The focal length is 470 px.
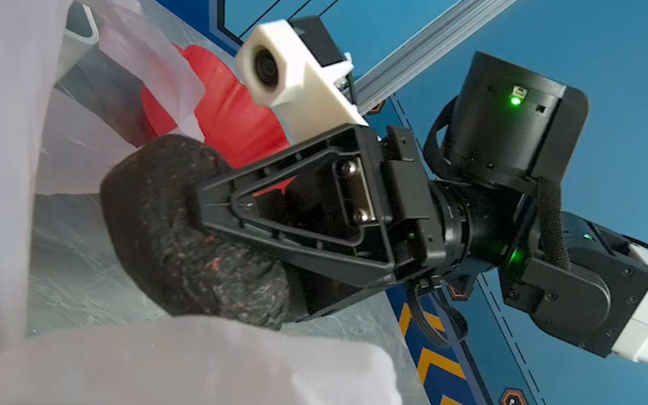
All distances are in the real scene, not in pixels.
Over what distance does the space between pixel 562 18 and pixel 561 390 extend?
0.586 m

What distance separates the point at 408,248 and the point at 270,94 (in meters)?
0.111

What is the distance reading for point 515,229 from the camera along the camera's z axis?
0.273m

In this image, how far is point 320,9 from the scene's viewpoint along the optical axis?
795mm

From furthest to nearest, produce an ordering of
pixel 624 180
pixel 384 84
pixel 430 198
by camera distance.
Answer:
pixel 384 84 → pixel 624 180 → pixel 430 198

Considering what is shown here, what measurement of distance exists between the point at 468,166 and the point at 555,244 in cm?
6.3

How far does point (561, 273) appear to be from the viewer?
24.2cm

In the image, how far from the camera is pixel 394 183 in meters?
0.210

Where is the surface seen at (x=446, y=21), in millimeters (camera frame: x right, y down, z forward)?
(232, -307, 883)

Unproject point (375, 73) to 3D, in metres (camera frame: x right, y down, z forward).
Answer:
(0.107, -0.231, 0.948)

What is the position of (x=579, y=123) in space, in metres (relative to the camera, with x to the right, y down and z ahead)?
(0.140, -0.040, 0.247)

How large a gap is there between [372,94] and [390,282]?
30.98 inches

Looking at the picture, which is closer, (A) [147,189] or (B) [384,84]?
(A) [147,189]

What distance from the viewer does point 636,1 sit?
74.2 cm

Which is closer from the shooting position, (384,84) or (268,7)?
(268,7)

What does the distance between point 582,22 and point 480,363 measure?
0.568 metres

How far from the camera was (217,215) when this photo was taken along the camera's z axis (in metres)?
0.184

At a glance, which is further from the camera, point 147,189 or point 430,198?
point 430,198

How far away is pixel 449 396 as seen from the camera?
75.3 centimetres

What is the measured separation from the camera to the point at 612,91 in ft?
2.401

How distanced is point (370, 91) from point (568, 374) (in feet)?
1.982

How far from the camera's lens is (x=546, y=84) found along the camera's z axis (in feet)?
0.804

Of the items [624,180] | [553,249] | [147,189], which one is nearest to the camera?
[147,189]
